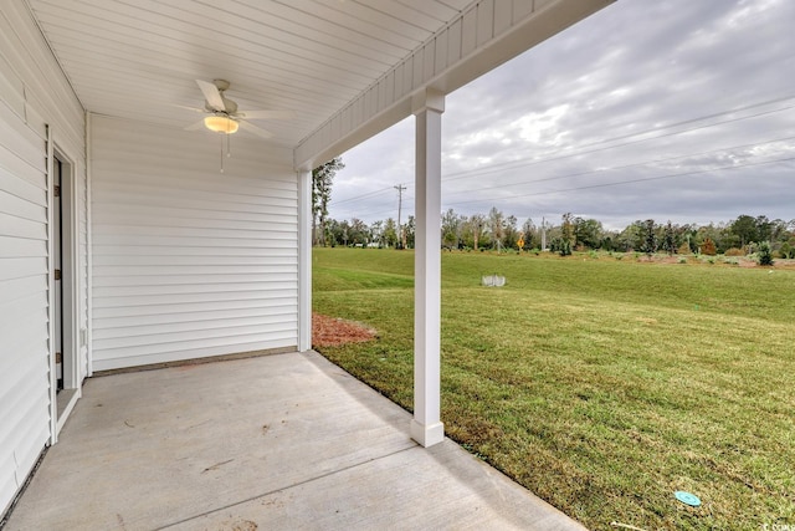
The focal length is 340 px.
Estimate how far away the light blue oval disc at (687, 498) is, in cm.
180.6
